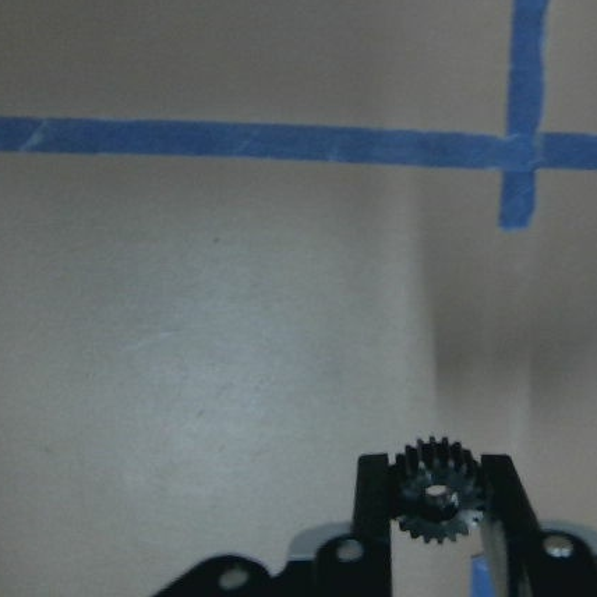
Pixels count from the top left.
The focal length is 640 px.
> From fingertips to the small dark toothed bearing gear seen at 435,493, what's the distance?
1.1 centimeters
